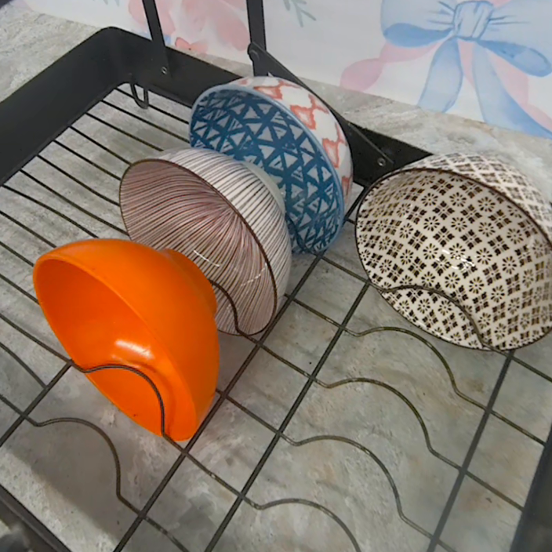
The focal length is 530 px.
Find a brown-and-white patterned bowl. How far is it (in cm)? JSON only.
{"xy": [456, 225], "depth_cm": 28.1}
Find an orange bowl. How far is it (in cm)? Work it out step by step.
Position in the image: (127, 299)
Edge pixels: (64, 246), (214, 394)
Apparent size = sqrt((214 - 64)**2 + (394 - 246)**2) = 211 px
True size ~ 9.5 cm
Depth = focal length * true size / apparent size = 530 * 9.5 / 211 = 23.9 cm
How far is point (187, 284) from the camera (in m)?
0.259
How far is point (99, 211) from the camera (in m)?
0.409
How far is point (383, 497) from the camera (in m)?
0.285
